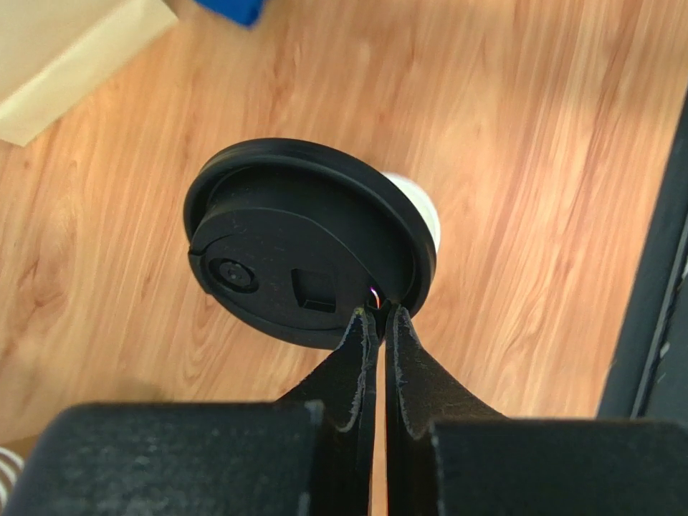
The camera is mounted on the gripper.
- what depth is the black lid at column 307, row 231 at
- 0.131 meters from the camera.
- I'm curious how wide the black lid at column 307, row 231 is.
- That'd be about 0.084 meters.
